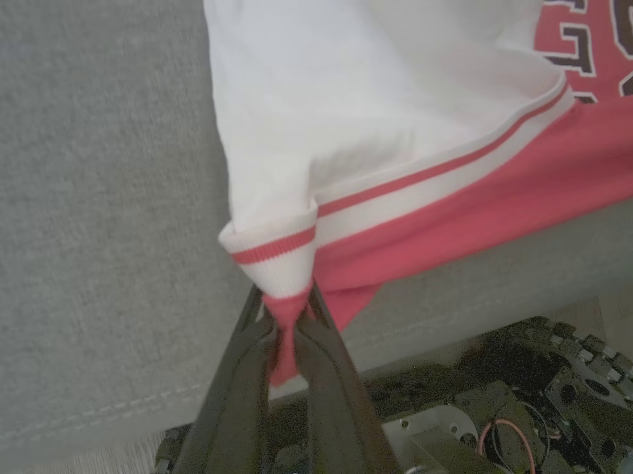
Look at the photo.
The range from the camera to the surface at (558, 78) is 13.9 centimetres.
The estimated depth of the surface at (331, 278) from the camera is 12.1 centimetres.
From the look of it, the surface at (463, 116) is 13.4 centimetres from the camera.
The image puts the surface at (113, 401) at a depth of 11.7 centimetres.
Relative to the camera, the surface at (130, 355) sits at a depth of 11.7 centimetres.
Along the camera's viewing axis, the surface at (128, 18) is 11.2 centimetres out.
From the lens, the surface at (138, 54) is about 11.3 centimetres away.
